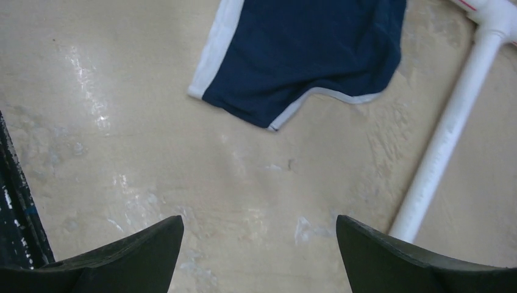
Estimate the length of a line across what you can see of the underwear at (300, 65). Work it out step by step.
Physical size ~ 22.5 cm
Edge pixels: (198, 65), (397, 65)
Size in the image = 397 - 198 = 199 px
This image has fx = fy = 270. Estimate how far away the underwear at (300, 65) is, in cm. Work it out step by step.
Distance from the camera = focal length * physical size / size in the image = 270 * 22.5 / 199 = 30.5 cm
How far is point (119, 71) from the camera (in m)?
0.269
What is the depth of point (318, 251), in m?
0.306
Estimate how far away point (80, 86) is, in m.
0.263
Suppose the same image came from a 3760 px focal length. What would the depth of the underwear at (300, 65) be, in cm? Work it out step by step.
Distance from the camera = focal length * physical size / size in the image = 3760 * 22.5 / 199 = 425.1 cm
